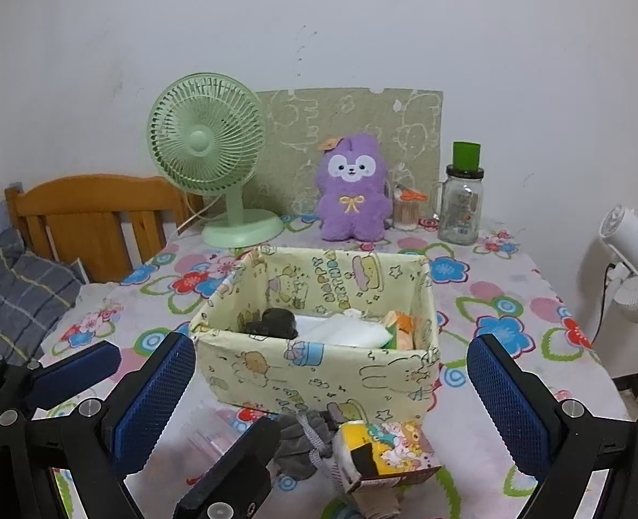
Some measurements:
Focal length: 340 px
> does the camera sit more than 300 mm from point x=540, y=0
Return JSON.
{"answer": true}
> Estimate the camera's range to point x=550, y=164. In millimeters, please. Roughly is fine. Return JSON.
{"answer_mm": 604}
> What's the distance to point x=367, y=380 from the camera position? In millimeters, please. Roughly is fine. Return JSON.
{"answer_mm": 232}
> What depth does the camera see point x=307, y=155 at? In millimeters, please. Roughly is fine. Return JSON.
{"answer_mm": 701}
